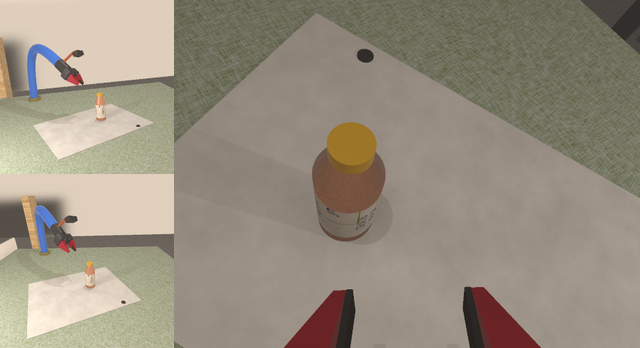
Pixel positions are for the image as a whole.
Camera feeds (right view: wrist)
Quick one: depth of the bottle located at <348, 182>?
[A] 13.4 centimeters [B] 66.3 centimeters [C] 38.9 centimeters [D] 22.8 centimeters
D
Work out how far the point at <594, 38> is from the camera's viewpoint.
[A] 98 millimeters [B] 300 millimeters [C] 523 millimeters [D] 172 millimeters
C
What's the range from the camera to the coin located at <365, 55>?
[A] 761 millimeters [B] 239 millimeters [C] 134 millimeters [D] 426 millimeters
D
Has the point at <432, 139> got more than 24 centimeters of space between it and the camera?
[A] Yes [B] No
A
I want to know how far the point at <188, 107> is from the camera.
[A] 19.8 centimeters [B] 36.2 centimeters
B
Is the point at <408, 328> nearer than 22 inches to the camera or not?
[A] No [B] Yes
B
